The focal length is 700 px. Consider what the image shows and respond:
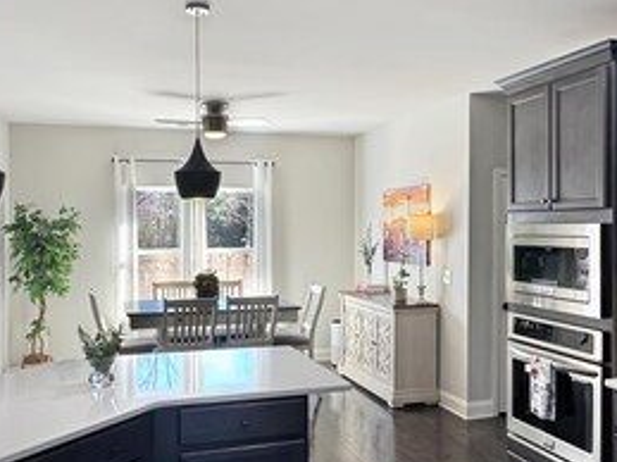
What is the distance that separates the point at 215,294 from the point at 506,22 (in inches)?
136

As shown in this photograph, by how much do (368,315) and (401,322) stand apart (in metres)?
0.60

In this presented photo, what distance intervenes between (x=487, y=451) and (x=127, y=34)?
365 centimetres

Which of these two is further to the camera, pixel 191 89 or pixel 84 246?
pixel 84 246

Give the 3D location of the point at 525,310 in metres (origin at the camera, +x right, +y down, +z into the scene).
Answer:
(1.22, 0.45, 3.87)

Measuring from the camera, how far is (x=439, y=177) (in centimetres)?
623

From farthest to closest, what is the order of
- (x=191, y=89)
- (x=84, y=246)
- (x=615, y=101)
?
1. (x=84, y=246)
2. (x=191, y=89)
3. (x=615, y=101)

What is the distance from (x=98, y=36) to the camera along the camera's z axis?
4162mm

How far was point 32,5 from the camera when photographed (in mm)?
3594

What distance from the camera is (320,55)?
4.58 meters

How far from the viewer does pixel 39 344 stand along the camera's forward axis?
7315mm

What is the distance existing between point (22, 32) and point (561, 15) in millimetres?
2976

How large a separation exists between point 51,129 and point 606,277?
20.6 feet

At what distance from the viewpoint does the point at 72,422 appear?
97.4 inches

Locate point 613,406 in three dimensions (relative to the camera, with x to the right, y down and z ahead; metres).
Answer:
(1.43, 0.82, 3.19)

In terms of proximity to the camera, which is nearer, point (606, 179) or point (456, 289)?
point (606, 179)

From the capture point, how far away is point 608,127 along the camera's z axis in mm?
3317

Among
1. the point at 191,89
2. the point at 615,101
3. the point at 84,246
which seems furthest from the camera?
the point at 84,246

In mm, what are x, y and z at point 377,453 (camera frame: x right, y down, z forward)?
(494, 1583, 4840)

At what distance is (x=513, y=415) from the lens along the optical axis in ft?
13.0

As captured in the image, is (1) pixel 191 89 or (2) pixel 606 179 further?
(1) pixel 191 89

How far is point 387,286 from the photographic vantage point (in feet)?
23.4

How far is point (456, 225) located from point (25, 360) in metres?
4.31
